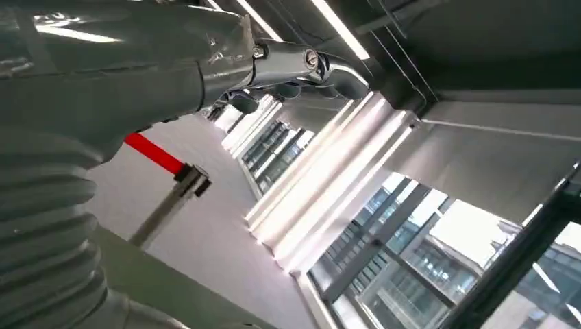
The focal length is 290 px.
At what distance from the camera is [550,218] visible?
198.9cm

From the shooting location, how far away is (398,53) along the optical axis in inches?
126.15

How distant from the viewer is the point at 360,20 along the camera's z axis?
9.727ft

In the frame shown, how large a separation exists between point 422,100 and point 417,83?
198mm

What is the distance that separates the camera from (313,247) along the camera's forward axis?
3.336m

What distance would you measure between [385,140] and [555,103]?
4.883ft

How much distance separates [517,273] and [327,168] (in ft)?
6.785

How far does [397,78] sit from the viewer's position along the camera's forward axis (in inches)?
136.88

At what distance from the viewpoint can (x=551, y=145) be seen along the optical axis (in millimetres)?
2152

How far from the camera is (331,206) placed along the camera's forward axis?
330.1 centimetres

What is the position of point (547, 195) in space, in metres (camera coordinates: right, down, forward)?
(1.750, 0.205, 2.013)

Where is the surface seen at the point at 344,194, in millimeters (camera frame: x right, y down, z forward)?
(565, 327, 3341)

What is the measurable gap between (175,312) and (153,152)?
57.1 centimetres

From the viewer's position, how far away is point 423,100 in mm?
3269

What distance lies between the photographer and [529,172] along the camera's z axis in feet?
7.143

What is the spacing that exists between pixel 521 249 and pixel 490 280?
300 millimetres

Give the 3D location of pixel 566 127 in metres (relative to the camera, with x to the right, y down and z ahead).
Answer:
(1.942, -0.276, 2.076)
